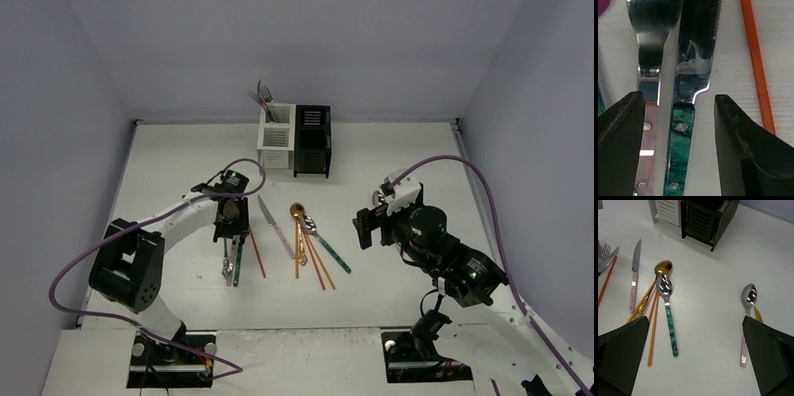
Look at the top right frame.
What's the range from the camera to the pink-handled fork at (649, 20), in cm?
15.2

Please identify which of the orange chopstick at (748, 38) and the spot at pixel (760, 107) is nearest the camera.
orange chopstick at (748, 38)

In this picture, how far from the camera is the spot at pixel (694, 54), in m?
0.163

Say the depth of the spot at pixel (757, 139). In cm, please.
9.4

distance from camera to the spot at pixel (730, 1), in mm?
151

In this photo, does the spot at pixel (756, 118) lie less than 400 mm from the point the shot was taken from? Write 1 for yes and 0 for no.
1

